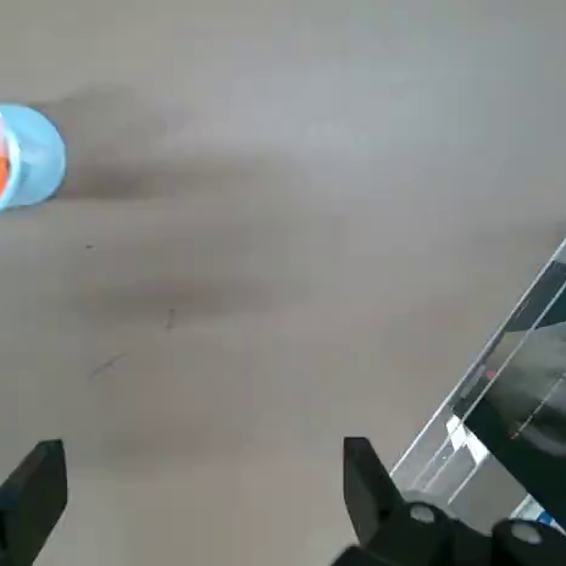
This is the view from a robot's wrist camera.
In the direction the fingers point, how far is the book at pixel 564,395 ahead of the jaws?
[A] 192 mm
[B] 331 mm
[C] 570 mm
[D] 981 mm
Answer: A
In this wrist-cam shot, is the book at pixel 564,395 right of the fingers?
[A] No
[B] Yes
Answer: B
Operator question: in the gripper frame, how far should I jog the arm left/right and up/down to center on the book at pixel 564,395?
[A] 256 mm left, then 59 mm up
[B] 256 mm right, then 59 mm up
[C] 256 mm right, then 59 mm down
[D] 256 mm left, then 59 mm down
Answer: C
